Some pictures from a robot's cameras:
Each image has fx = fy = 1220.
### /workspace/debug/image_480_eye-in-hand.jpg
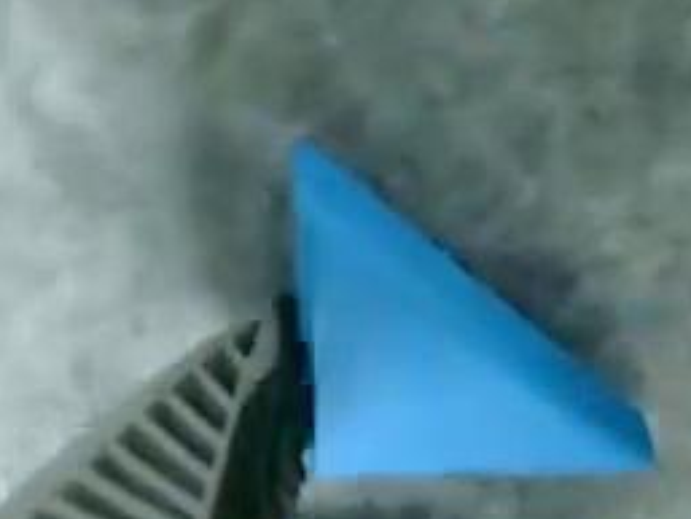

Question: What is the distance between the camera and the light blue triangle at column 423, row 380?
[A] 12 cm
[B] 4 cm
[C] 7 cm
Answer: [A]

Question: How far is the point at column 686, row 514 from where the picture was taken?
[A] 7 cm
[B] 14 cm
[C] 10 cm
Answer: [B]

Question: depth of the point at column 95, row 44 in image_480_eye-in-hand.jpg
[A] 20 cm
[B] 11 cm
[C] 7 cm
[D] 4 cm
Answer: [B]

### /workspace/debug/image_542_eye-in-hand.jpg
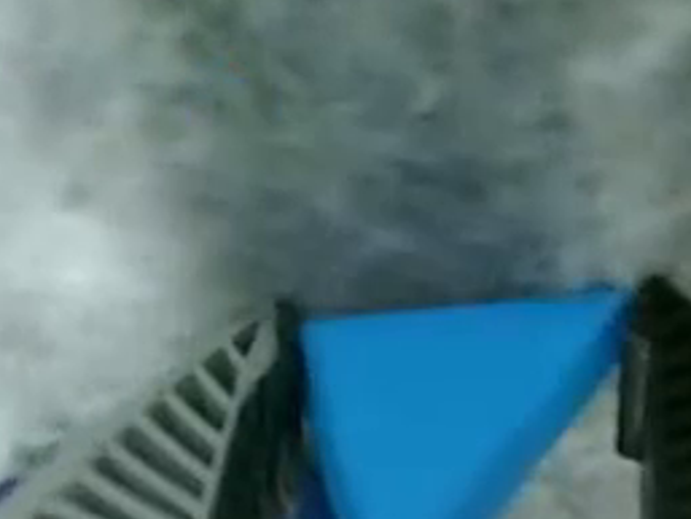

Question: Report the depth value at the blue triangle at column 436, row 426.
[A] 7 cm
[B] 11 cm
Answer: [B]

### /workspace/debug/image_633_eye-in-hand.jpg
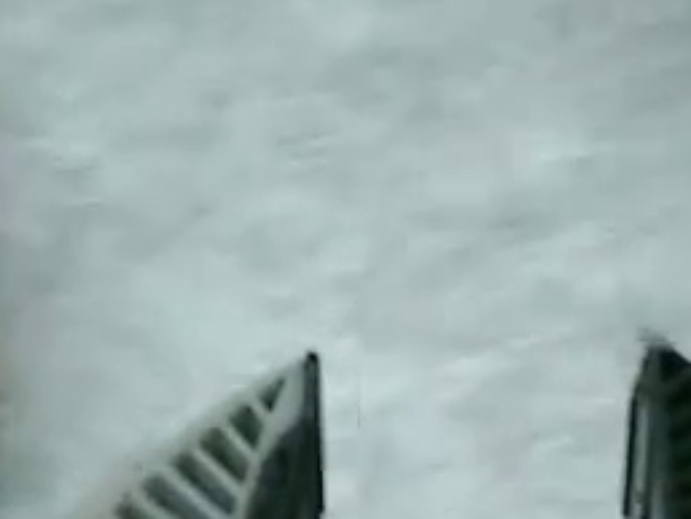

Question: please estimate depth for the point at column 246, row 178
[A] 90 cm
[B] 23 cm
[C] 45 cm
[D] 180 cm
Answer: [B]

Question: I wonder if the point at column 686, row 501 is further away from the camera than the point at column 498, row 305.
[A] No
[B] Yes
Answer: [A]

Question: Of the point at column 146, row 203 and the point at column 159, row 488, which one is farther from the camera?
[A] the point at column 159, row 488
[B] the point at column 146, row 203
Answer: [B]

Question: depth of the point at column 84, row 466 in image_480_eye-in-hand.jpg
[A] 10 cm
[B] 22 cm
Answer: [A]

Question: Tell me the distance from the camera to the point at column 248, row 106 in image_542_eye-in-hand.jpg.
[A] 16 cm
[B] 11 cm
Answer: [B]

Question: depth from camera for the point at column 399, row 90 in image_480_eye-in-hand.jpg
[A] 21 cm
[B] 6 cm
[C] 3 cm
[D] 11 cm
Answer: [D]

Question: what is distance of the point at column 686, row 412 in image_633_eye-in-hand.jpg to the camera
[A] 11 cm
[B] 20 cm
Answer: [A]

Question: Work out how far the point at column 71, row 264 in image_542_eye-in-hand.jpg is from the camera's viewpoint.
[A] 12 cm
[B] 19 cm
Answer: [A]

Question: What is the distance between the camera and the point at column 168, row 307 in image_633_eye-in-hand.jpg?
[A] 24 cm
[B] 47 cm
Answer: [A]

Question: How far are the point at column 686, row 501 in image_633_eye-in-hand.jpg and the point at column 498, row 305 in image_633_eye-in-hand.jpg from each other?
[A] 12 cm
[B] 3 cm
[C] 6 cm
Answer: [A]

